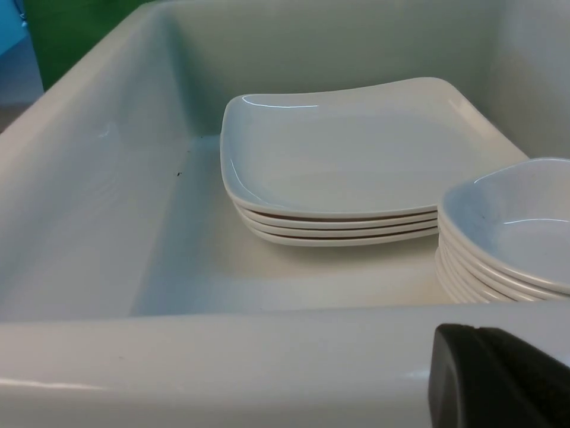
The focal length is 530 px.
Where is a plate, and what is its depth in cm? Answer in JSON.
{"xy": [351, 153], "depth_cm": 46.7}
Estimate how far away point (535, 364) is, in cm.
9.7
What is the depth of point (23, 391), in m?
0.122
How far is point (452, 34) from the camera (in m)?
0.553
